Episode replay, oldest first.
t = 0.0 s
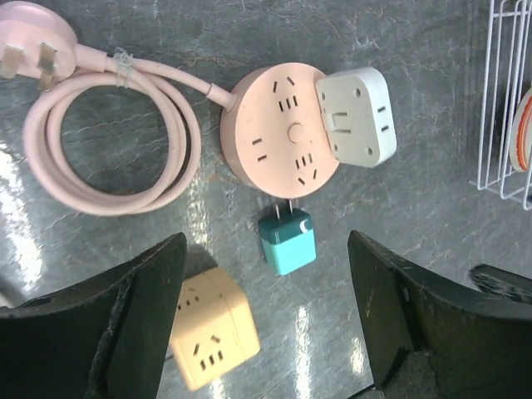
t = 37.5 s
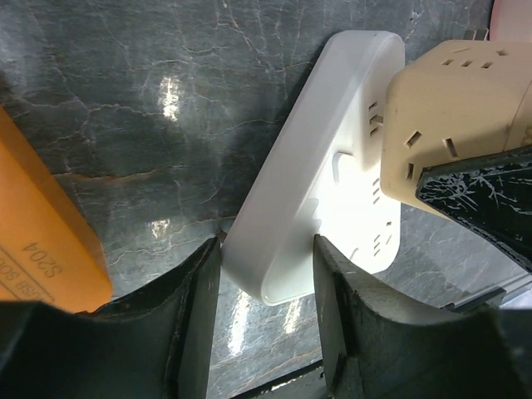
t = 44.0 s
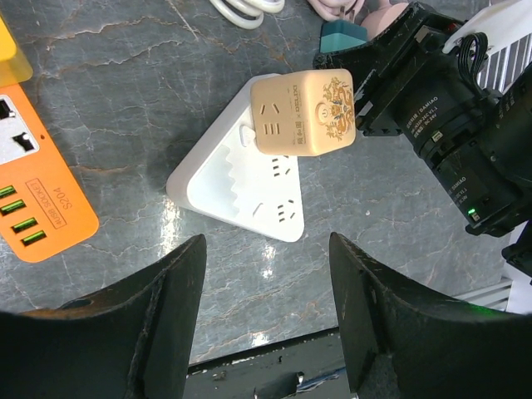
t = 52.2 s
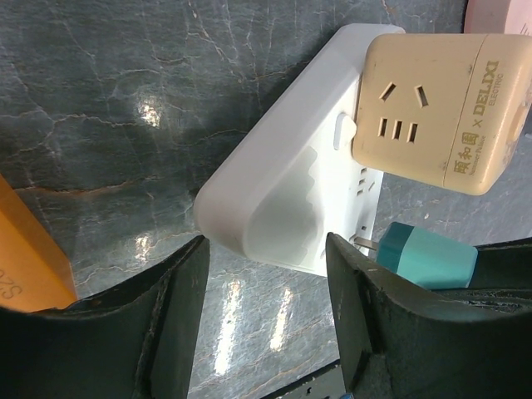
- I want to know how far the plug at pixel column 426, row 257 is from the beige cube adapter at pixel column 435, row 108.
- 7.5 cm
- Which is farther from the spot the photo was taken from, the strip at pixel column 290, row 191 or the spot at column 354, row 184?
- the spot at column 354, row 184
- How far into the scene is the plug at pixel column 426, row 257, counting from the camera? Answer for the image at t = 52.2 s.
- 15.8 cm
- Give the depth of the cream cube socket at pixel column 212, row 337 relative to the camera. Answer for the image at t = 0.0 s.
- 21.6 cm
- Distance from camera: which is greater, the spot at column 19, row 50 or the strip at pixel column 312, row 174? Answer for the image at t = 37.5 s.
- the strip at pixel column 312, row 174
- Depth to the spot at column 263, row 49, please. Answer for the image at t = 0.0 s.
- 24.8 cm
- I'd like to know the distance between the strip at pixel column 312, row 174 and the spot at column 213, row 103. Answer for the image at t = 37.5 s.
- 5.3 cm
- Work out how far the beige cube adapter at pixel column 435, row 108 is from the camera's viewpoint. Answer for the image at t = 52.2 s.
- 11.9 cm
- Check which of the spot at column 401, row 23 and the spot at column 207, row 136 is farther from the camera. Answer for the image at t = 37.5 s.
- the spot at column 401, row 23
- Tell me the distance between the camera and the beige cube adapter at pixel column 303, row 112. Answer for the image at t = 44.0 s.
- 21.5 cm
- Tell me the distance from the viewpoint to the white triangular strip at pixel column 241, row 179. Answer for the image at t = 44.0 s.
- 25.4 cm
